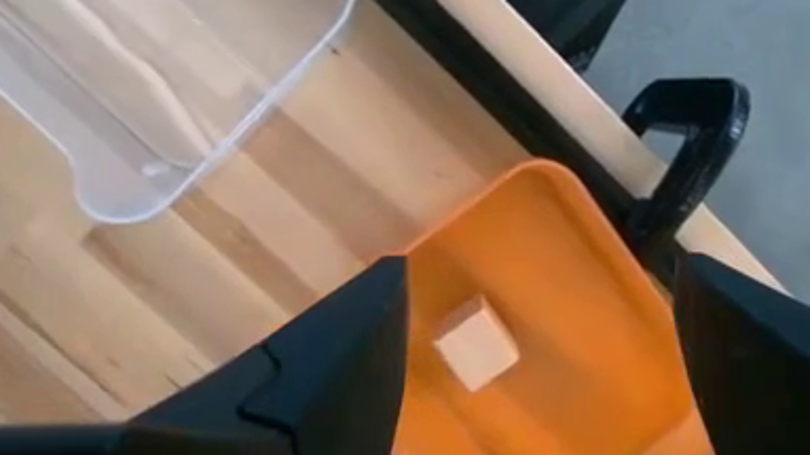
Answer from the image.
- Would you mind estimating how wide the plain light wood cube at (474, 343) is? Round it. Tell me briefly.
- About 3 cm, judging by the image.
